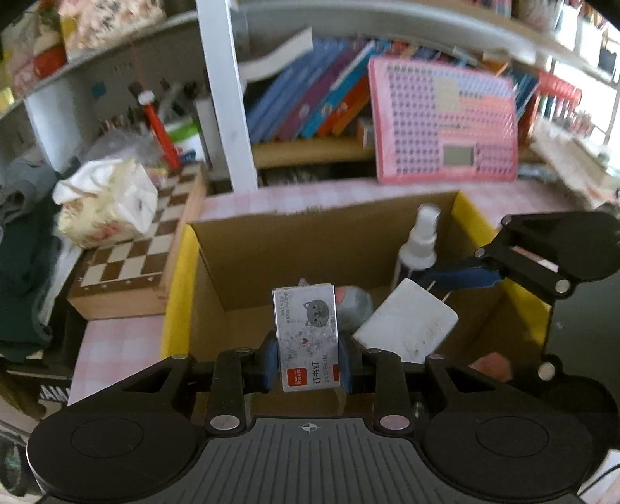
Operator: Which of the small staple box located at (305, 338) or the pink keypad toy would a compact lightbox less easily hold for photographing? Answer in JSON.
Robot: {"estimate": "the pink keypad toy"}
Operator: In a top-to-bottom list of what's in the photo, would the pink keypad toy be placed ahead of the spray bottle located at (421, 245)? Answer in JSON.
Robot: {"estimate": "yes"}
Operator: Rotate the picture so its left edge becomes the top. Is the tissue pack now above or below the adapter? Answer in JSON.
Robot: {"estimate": "above"}
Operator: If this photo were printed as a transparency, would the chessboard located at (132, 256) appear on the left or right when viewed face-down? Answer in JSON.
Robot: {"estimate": "right"}
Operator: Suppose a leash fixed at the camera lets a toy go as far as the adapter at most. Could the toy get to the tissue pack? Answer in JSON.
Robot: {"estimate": "no"}
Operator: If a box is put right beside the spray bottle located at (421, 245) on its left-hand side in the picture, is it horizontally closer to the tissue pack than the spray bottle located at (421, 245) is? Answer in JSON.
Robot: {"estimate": "yes"}
